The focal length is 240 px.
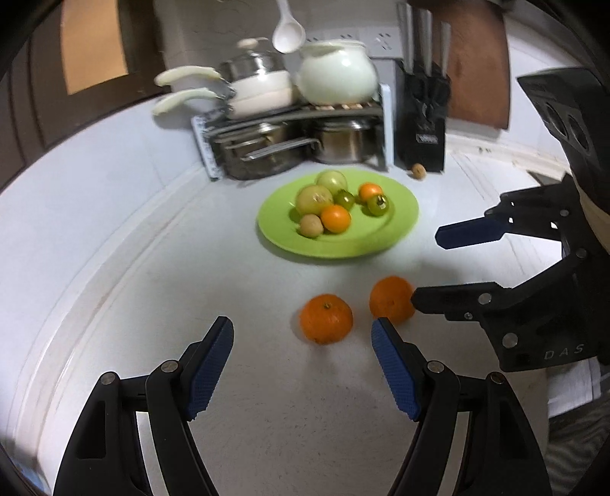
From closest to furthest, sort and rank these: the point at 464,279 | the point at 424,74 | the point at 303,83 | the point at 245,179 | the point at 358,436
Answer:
the point at 358,436, the point at 464,279, the point at 424,74, the point at 303,83, the point at 245,179

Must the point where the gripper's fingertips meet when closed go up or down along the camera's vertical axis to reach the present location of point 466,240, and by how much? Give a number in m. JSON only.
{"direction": "up", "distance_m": 0.048}

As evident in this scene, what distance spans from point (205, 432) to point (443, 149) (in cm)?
54.0

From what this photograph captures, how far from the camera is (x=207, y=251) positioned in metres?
0.315

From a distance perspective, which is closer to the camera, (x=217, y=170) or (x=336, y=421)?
(x=336, y=421)

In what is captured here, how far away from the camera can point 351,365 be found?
170 mm

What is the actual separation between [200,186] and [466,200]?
21.23 inches

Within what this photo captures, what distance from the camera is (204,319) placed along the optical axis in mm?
227

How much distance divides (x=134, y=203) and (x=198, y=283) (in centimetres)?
22.7

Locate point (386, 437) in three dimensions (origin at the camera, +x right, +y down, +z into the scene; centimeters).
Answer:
(5.9, 12.5, 12.2)

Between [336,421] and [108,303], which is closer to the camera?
[336,421]

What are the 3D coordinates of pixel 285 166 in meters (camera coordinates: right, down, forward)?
(-0.036, -0.196, 0.471)

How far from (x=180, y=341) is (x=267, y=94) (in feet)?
1.441

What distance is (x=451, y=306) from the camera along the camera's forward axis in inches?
4.06

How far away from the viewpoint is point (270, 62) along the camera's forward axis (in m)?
0.352

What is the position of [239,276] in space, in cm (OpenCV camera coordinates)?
(-7.3, 2.0, 26.7)

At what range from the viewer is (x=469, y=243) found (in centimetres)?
14.1

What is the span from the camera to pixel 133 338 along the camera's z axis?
8.46 inches

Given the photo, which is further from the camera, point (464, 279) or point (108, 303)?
point (108, 303)

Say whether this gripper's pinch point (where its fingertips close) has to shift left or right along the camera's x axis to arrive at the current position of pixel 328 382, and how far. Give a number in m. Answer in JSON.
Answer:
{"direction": "right", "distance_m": 0.021}

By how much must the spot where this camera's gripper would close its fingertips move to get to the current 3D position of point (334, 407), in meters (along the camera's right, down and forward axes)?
(0.024, 0.074, 0.017)

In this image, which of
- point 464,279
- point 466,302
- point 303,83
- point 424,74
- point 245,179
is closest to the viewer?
point 466,302

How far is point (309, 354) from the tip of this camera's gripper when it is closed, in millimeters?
70

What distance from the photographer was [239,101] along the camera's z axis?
380mm

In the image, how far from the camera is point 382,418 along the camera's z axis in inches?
5.25

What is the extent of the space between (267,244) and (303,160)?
29.4 cm

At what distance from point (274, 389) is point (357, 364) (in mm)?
69
